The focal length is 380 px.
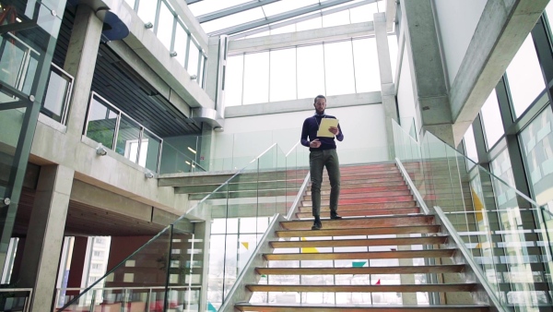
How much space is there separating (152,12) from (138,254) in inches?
497

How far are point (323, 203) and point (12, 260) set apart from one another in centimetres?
1675

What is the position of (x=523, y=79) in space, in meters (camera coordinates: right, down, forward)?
(4.17, -1.28, 6.48)

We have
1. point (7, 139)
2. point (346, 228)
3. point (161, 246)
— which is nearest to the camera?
point (161, 246)

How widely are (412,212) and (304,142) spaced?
2356 millimetres

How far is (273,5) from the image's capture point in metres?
17.3

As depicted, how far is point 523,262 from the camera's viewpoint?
2.89 metres

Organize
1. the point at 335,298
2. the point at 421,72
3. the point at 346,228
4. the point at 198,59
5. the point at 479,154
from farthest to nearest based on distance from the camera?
1. the point at 198,59
2. the point at 335,298
3. the point at 479,154
4. the point at 421,72
5. the point at 346,228

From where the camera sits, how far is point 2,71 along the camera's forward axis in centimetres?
394

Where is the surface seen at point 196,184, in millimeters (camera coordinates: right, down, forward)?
(-2190, 772, 10570)

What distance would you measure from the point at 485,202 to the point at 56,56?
39.2ft

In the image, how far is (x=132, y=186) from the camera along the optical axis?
922cm

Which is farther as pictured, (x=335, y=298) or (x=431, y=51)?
(x=335, y=298)

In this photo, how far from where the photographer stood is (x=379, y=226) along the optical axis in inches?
193

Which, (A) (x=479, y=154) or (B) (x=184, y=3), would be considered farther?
(B) (x=184, y=3)

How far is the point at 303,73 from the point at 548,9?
507 inches

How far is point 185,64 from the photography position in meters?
16.1

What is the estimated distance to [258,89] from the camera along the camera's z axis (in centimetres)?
1819

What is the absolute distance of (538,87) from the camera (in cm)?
591

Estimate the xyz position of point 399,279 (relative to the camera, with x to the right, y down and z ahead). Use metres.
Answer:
(4.17, 4.17, 13.05)

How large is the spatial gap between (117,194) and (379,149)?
8463 millimetres

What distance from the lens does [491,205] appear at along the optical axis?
3398 mm
